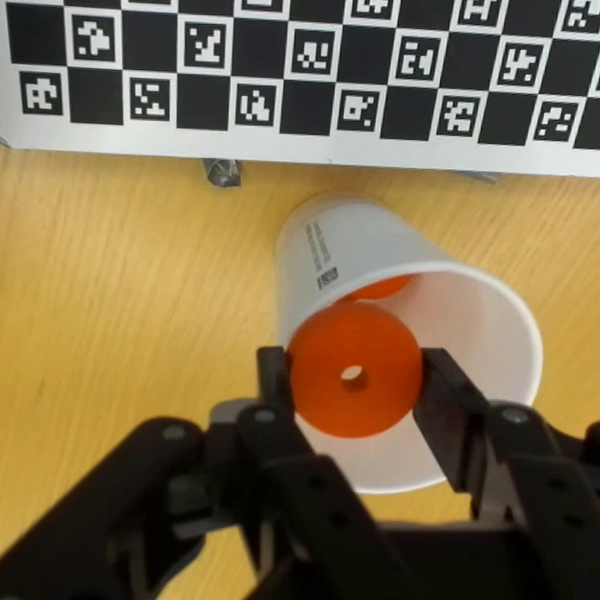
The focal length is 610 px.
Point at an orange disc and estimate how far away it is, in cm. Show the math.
Location: (355, 333)
Endpoints: (350, 299), (362, 437)
Span in pixels = sqrt((362 - 350)^2 + (437 - 299)^2) = 139 px
Physical span ≈ 3.8 cm
Depth = focal length * physical span / span in pixels = 610 * 3.8 / 139 = 16.7 cm
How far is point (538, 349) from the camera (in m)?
0.185
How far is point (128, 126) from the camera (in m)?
0.234
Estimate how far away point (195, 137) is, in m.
0.237
